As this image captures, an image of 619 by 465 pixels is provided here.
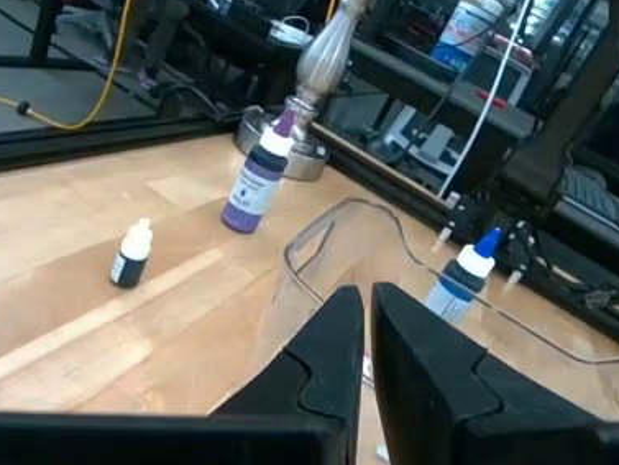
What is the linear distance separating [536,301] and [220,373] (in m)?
0.512

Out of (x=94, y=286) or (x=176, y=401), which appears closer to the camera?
(x=176, y=401)

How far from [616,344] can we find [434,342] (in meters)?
0.743

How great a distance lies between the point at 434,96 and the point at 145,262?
0.852 m

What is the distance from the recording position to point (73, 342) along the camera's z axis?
30.0 cm

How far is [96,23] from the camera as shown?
348.8 cm

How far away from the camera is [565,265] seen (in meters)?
0.865

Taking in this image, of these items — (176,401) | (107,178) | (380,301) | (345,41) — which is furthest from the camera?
(345,41)

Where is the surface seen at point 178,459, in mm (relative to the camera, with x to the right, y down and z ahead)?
(-9, 15, 35)

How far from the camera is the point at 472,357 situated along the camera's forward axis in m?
0.073

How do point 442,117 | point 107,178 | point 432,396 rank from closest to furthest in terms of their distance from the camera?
point 432,396, point 107,178, point 442,117

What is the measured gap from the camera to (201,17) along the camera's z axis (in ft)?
7.892

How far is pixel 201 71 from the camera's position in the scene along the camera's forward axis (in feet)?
10.294

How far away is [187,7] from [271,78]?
50.3cm

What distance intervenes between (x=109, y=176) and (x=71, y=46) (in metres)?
3.458

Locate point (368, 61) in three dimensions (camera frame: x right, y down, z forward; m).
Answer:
(0.124, -0.360, 1.109)

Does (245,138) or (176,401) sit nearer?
(176,401)

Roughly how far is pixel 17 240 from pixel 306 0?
3133 mm

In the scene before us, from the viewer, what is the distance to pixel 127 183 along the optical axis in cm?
47.9

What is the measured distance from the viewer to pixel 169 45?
10.411 feet

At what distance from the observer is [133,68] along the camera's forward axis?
3.336 m

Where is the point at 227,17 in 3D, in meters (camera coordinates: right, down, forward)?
(-0.357, -0.935, 2.272)

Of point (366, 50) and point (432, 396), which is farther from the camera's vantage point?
point (366, 50)
